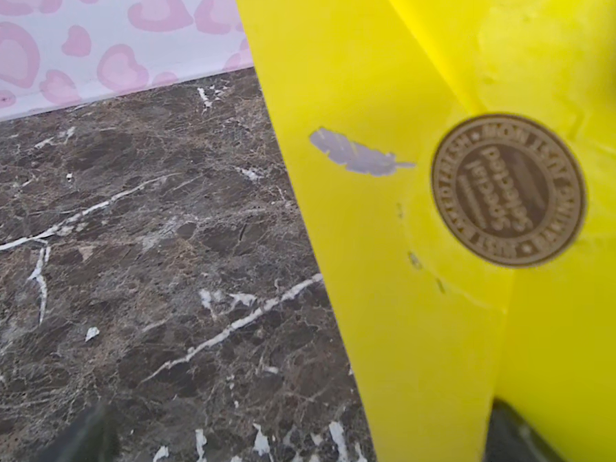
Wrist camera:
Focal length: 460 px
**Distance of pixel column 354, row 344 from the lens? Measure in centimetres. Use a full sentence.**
The z-distance from the camera to pixel column 354, row 344 is 9.5 cm.

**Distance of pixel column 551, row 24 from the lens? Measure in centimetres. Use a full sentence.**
The z-distance from the camera to pixel column 551, row 24 is 6.1 cm.

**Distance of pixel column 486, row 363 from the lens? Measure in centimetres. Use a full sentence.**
The z-distance from the camera to pixel column 486, row 363 is 7.9 cm.

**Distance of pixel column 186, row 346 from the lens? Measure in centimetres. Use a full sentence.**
The z-distance from the camera to pixel column 186, row 346 is 33.8 cm.

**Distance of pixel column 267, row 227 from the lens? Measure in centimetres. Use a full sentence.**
The z-distance from the camera to pixel column 267, row 227 is 39.7 cm.

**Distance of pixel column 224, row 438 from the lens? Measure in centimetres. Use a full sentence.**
The z-distance from the camera to pixel column 224, row 438 is 30.3 cm.

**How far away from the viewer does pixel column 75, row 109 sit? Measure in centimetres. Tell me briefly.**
The scene depth at pixel column 75, row 109 is 49.6 cm.

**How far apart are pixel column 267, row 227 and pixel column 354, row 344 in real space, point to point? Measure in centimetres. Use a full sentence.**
The segment joining pixel column 267, row 227 and pixel column 354, row 344 has a length of 30.7 cm.

